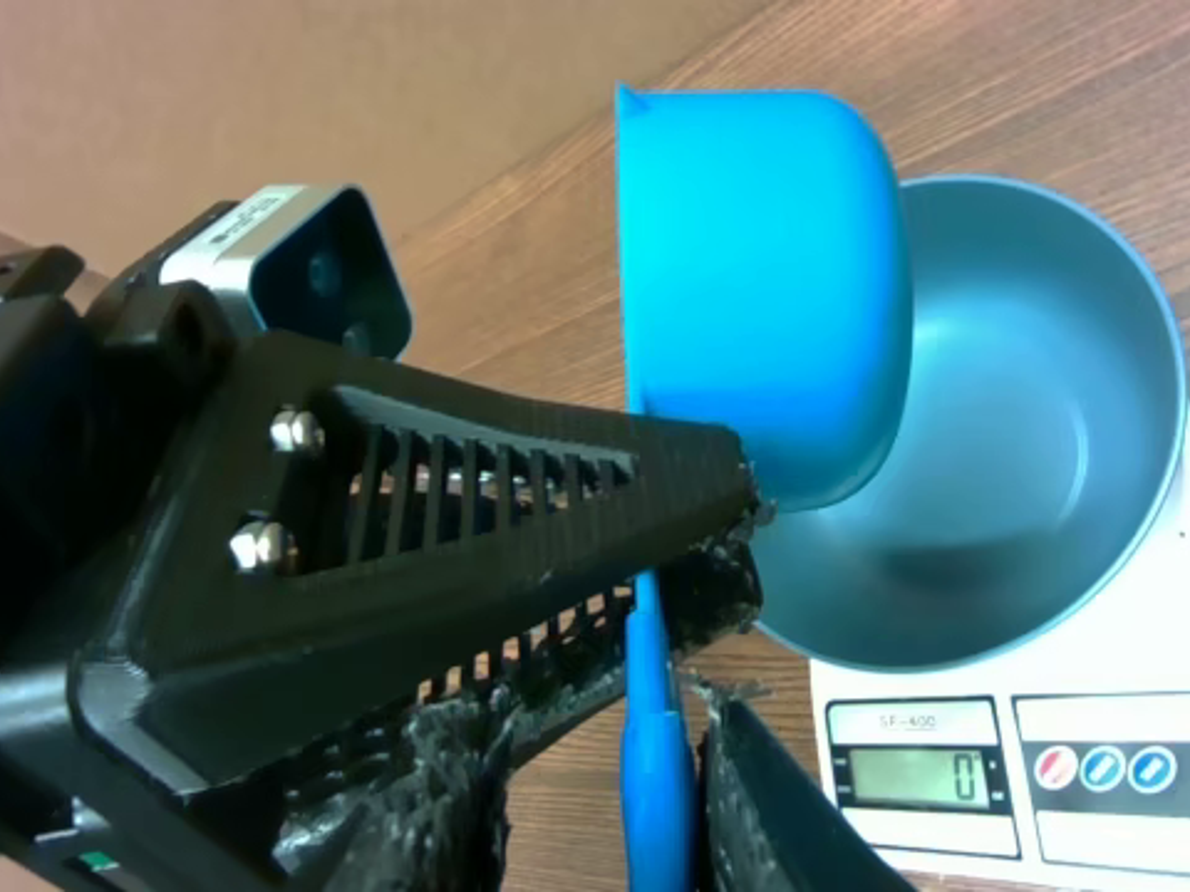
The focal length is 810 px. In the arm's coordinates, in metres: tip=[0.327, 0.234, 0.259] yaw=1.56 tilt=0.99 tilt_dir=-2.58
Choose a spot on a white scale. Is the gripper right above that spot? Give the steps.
White scale: pixel (1074, 766)
Spot straight below the gripper: (1078, 739)
Gap right in the image ≈ -0.003 m
Gap up in the image ≈ -0.009 m
Image right, in the arm's axes = (cos(yaw), sin(yaw)) = (cos(1.56), sin(1.56)) = (0.011, 1.000)
Image up, in the arm's axes = (-sin(yaw), cos(yaw)) = (-1.000, 0.011)
Move = gap right × image right + gap up × image up = -0.003 × (0.011, 1.000) + (-0.009) × (-1.000, 0.011) = (0.009, -0.003) m
New position = tip + move = (0.327, 0.234) + (0.009, -0.003) = (0.336, 0.231) m
Length of the move = √(0.009² + (-0.003)²) = 0.009 m
Lined up (within 0.02 m)? 0.009 < 0.02, so yes
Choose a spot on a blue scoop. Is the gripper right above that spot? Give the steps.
Blue scoop: pixel (764, 281)
Spot straight below the gripper: (1078, 739)
Gap right in the image ≈ 0.015 m (measured parallel to the ground, though from here the point appears left of the landing spot)
Gap up in the image ≈ 0.063 m
Image right, in the arm's axes = (cos(yaw), sin(yaw)) = (cos(1.56), sin(1.56)) = (0.011, 1.000)
Image up, in the arm's axes = (-sin(yaw), cos(yaw)) = (-1.000, 0.011)
Move = gap right × image right + gap up × image up = 0.015 × (0.011, 1.000) + 0.063 × (-1.000, 0.011) = (-0.063, 0.016) m
New position = tip + move = (0.327, 0.234) + (-0.063, 0.016) = (0.264, 0.250) m
Length of the move = √((-0.063)² + 0.016²) = 0.065 m
Lined up (within 0.02 m)? 0.065 ≥ 0.02, so no
